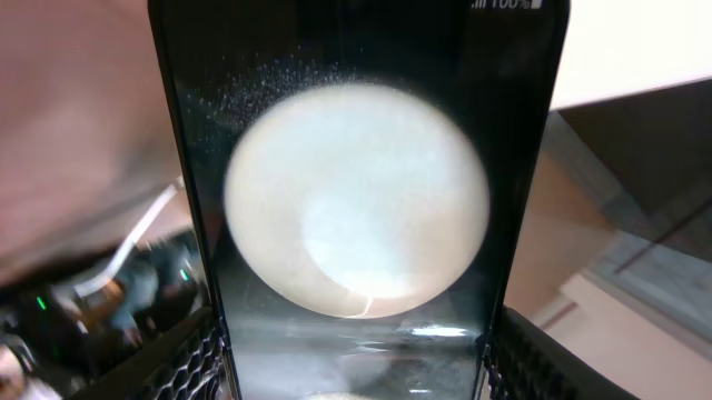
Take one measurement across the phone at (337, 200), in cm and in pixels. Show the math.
Actual size: about 7.2 cm
Edge pixels: (190, 200), (525, 200)
Apparent size = 525 - 190 = 335 px
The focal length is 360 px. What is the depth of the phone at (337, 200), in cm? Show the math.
Distance = focal length * actual size / apparent size = 360 * 7.2 / 335 = 7.7 cm
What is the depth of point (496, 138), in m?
0.07
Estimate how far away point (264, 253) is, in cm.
8.3
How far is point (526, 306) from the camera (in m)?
0.94
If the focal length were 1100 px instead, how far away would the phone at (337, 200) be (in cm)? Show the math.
Distance = focal length * actual size / apparent size = 1100 * 7.2 / 335 = 23.6 cm
